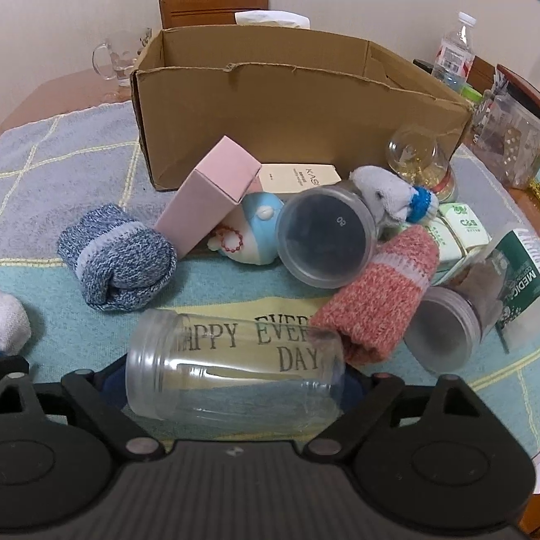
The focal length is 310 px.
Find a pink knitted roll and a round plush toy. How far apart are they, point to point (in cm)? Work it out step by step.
Pink knitted roll: at (373, 310), depth ≈ 12.9 cm
Round plush toy: at (244, 237), depth ≈ 17.5 cm
Gap across the image ≈ 6.9 cm
Depth gap = 17.5 − 12.9 = 4.6 cm
Total distance = √(gap across the image² + depth gap²) = √(6.9² + 4.6²) = 8.3 cm
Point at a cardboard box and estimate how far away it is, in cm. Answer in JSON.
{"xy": [294, 94], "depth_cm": 17.9}
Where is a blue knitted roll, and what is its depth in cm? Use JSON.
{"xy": [121, 261], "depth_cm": 15.4}
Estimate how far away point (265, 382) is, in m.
0.102
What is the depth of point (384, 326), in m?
0.124
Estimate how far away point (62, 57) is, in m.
0.809
